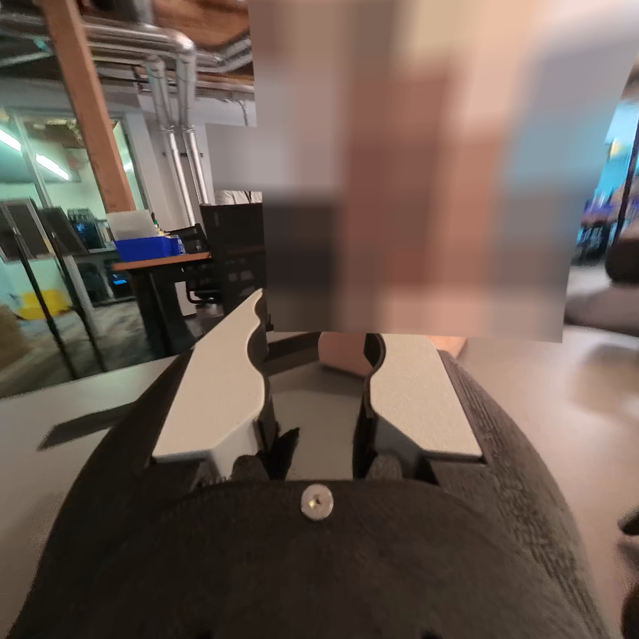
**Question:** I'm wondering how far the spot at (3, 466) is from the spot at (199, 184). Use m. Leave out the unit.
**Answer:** 4.310

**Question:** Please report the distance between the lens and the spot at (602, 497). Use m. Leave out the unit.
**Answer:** 0.153

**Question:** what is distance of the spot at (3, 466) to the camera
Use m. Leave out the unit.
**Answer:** 0.247

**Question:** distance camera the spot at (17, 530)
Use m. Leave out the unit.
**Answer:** 0.183

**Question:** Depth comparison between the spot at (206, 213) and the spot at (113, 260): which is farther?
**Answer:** spot at (113, 260)

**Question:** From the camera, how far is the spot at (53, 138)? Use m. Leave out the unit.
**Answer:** 2.918

